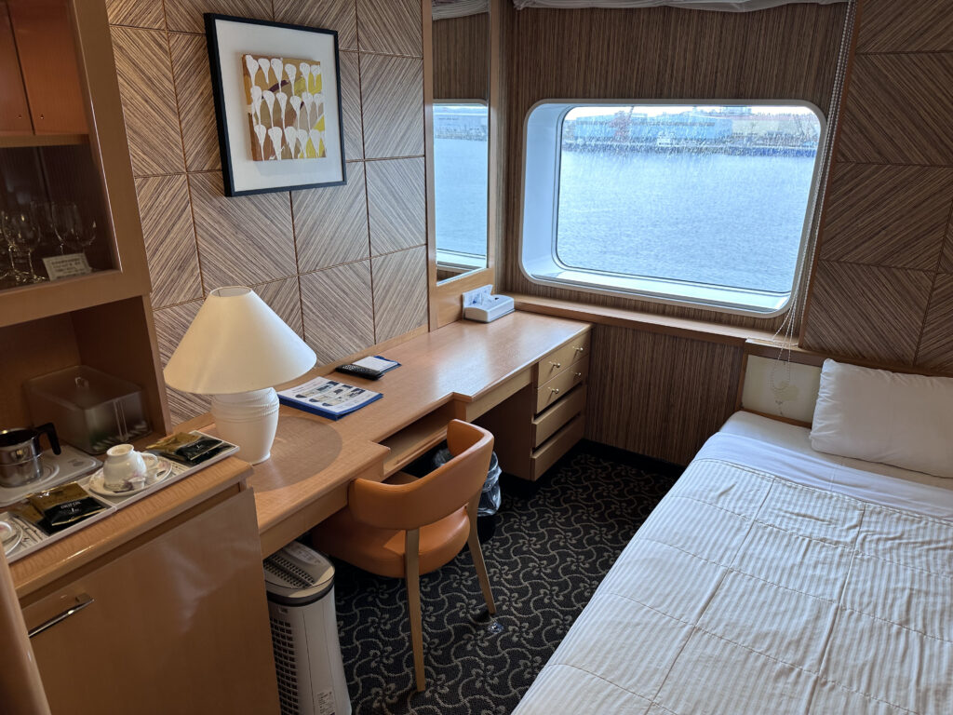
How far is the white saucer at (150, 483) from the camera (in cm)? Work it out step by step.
Edges: (89, 490), (172, 462)
Physical size ≈ 19.6 cm
Apparent size = √((172 − 89)² + (490 − 462)²) = 88 px
Focal length ≈ 650 px
Depth = focal length × physical size / apparent size = 650 × 19.6 / 88 = 144.8 cm
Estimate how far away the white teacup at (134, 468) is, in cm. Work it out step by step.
Edges: (102, 468), (158, 468)
Physical size ≈ 12.4 cm
Apparent size = 158 − 102 = 56 px
Depth = focal length × physical size / apparent size = 650 × 12.4 / 56 = 143.9 cm
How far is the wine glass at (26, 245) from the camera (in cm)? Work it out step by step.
Edges: (19, 209), (31, 284)
Physical size ≈ 16.9 cm
Apparent size = √((31 − 19)² + (284 − 209)²) = 76 px
Depth = focal length × physical size / apparent size = 650 × 16.9 / 76 = 144.5 cm
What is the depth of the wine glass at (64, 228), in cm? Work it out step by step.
Edges: (63, 203), (66, 253)
Physical size ≈ 11.5 cm
Apparent size = √((66 − 63)² + (253 − 203)²) = 50 px
Depth = focal length × physical size / apparent size = 650 × 11.5 / 50 = 149.5 cm
